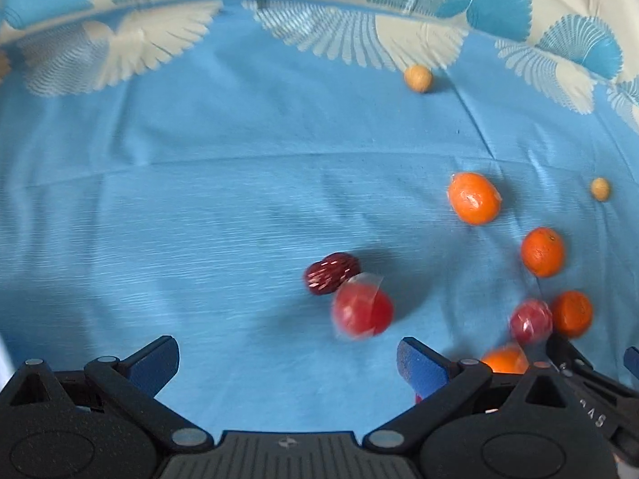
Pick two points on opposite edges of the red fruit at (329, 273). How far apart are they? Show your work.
True size ~ 3.3 cm
Endpoints: (307, 286), (357, 259)
Size in the image = sqrt((357 - 307)**2 + (286 - 259)**2) = 57 px
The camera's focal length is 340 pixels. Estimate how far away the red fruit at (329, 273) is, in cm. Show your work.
Depth = focal length * true size / size in the image = 340 * 3.3 / 57 = 19.7 cm
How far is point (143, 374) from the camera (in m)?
0.10
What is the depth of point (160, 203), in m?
0.21
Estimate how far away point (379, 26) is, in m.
0.30
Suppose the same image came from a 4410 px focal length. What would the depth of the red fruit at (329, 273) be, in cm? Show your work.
Depth = focal length * true size / size in the image = 4410 * 3.3 / 57 = 255.3 cm
